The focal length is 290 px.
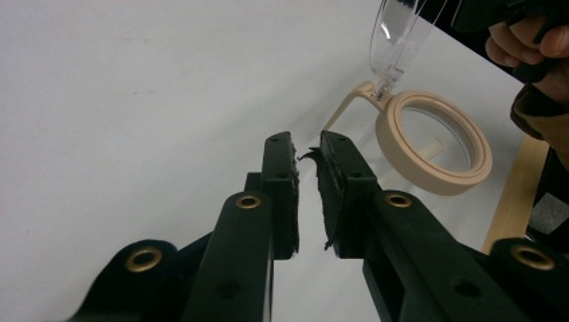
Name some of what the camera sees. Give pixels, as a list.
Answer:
- ring (434, 142)

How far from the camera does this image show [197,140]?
0.822 feet

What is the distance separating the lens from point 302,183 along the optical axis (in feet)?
0.84

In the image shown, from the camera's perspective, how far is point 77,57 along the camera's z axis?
10.37 inches

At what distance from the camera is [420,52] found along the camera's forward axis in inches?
17.23

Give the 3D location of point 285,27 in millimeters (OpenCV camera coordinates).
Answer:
(1, -175, 380)

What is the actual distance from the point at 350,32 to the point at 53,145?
37.9cm

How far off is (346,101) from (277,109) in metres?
0.09

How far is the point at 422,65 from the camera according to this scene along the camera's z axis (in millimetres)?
420

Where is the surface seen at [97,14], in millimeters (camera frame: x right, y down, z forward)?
(-194, -153, 299)

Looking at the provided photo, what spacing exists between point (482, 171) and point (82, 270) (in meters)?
0.26

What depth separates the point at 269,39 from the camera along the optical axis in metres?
0.35

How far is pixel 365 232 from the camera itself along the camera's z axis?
0.267ft

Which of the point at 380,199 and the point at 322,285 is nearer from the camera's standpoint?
the point at 380,199

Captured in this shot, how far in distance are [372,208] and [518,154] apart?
399 millimetres

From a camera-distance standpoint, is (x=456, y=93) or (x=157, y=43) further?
(x=456, y=93)

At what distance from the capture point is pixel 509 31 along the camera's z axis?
20.0 cm

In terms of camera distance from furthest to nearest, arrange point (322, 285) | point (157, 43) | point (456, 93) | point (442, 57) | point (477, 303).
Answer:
1. point (442, 57)
2. point (456, 93)
3. point (157, 43)
4. point (322, 285)
5. point (477, 303)
